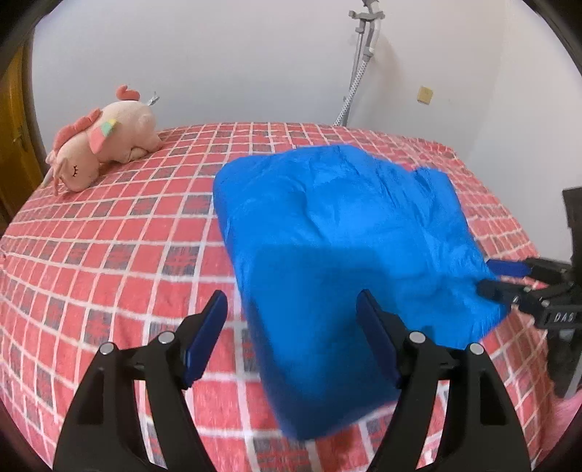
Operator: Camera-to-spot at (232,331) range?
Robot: 165 mm.
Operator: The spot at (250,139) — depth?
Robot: 448 mm.
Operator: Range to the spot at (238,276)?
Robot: 129 mm.
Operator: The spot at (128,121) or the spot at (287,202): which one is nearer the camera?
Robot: The spot at (287,202).
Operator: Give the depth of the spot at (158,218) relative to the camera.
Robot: 247 mm.
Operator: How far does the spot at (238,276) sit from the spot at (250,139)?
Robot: 403 mm.
